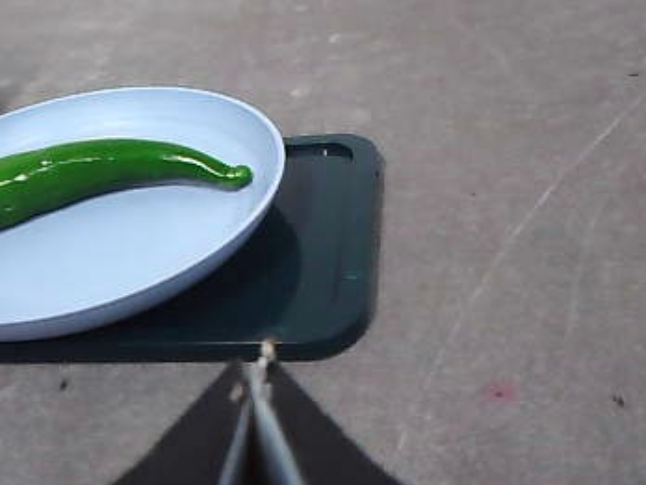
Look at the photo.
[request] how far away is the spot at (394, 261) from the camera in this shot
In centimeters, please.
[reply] 35.7
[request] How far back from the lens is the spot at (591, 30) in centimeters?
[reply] 52.5
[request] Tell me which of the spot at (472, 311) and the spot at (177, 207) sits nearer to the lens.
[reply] spot at (472, 311)
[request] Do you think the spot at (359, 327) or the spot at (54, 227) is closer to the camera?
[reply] spot at (359, 327)
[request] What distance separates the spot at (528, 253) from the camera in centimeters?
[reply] 35.1
